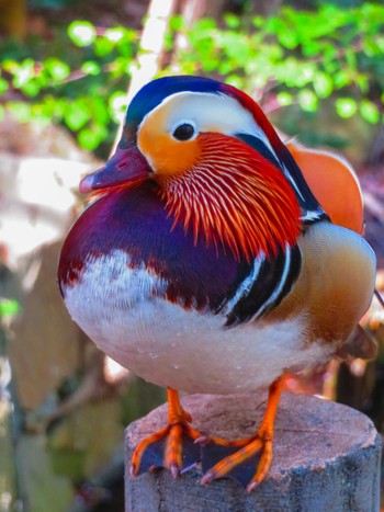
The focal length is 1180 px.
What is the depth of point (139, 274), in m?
0.664
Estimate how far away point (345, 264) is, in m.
0.730
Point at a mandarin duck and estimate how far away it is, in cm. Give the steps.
Pixel: (216, 263)
Endpoints: (203, 79), (249, 490)
Span in the image = √((249 − 203)² + (490 − 79)²) = 414 px
True span ≈ 24.0 cm
Distance from the camera = focal length × true span / span in the image = 1180 × 24.0 / 414 = 68.4 cm
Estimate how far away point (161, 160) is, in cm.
66.5
